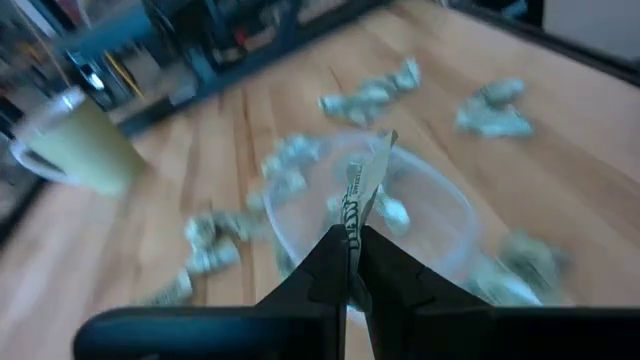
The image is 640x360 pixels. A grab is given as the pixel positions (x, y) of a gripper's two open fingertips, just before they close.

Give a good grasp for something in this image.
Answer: [[512, 145], [541, 82]]

